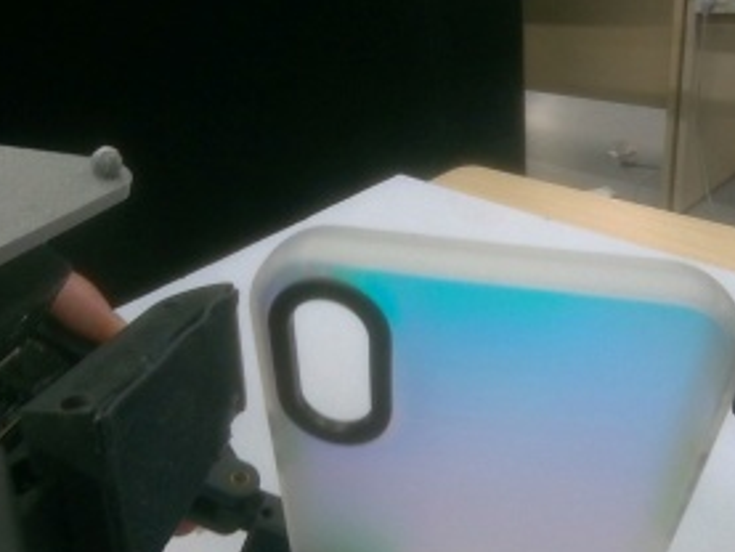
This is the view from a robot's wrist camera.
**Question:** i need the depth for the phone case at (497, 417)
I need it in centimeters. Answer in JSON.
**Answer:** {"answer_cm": 7.9}

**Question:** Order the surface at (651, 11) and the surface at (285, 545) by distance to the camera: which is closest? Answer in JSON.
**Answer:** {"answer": "surface at (285, 545)"}

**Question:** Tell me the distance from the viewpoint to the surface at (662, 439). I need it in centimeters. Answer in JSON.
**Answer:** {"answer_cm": 7.4}

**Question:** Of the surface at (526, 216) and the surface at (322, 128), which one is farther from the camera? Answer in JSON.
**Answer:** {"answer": "surface at (322, 128)"}

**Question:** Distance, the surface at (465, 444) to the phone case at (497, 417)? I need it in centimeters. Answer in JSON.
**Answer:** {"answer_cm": 0.7}

